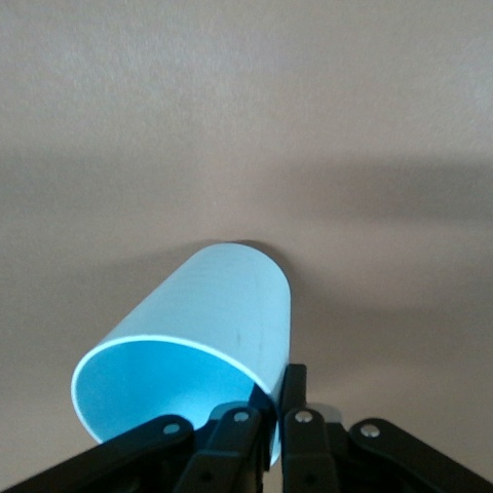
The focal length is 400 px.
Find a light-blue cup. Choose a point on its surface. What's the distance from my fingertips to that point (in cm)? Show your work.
Where the fingertips would meet: pixel (282, 401), depth ≈ 16.4 cm
Light-blue cup: pixel (206, 338), depth ≈ 11.9 cm
Ahead = object depth - fingertip depth = 11.9 - 16.4 = -4.5 cm
Right of the fingertips ≈ -2.0 cm
Down from the fingertips ≈ -3.6 cm
Straight-line distance = √(ahead² + right² + down²) = √((-4.5)² + (-2.0)² + (-3.6)²) = 6.1 cm
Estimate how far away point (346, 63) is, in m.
0.183
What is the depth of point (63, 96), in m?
0.185
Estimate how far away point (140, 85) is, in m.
0.185
